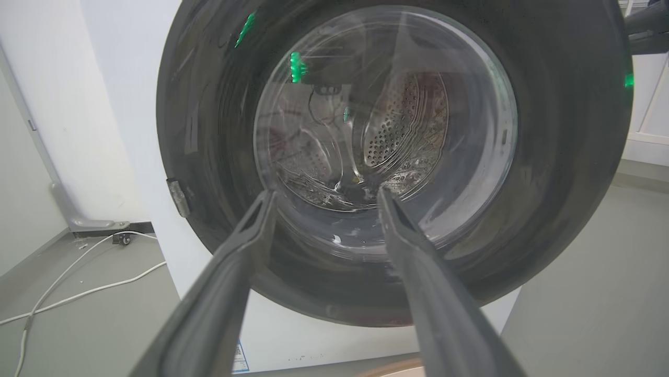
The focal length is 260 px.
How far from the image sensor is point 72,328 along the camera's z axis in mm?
643

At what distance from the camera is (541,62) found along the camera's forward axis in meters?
0.266

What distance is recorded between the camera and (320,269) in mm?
378

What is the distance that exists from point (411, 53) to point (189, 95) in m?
0.254

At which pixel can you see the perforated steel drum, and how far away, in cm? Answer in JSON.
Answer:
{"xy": [397, 125], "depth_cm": 37.3}

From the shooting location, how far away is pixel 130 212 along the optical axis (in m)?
0.993

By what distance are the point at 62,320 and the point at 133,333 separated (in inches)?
9.54

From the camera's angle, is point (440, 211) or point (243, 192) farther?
point (440, 211)

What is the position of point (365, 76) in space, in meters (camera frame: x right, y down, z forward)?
(0.041, -0.133, 0.323)

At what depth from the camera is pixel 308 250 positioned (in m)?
0.374

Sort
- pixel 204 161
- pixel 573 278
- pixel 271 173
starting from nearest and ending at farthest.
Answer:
pixel 204 161 → pixel 271 173 → pixel 573 278

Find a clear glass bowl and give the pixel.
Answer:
(470, 157)

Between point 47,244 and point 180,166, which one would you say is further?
point 47,244

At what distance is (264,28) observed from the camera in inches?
9.76

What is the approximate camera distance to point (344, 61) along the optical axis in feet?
0.999

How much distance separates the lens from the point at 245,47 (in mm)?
254

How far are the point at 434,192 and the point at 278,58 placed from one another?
295 millimetres

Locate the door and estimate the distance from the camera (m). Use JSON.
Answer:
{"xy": [198, 131], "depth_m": 0.277}

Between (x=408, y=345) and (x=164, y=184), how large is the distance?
534mm

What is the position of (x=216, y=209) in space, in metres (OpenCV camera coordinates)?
(-0.144, 0.034, 0.316)
